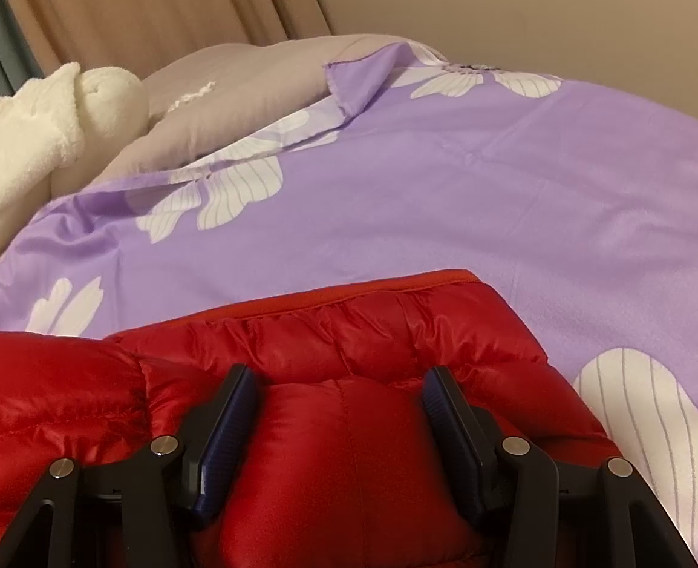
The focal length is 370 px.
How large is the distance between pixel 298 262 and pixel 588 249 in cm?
14.9

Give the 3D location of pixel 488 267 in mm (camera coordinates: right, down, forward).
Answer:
(62, -7, 157)

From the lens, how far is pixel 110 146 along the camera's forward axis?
385 millimetres

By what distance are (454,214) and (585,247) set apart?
0.071 meters

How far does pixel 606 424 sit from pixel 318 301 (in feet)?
0.380

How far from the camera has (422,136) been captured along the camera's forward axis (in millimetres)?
252

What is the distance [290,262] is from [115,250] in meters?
0.230

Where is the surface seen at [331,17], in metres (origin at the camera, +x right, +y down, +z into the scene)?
(-0.060, -0.933, 1.070)

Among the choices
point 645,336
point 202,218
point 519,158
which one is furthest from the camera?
point 202,218

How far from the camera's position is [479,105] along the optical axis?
0.258 m

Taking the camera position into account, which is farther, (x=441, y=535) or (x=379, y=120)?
(x=379, y=120)

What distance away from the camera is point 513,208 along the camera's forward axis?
176 mm

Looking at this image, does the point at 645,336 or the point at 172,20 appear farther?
the point at 172,20

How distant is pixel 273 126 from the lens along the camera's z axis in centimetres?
37.3

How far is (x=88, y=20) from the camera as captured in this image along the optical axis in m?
0.690

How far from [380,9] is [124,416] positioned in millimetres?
1181

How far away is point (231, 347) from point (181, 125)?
0.338m

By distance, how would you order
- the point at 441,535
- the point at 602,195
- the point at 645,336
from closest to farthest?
the point at 441,535 < the point at 645,336 < the point at 602,195

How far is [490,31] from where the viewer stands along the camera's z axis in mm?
687

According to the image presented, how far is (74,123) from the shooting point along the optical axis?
329 millimetres

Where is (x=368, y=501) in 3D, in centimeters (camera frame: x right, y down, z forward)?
(0.4, 4.8, 7.2)

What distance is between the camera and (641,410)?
3.56 inches

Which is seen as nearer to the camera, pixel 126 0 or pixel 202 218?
pixel 202 218
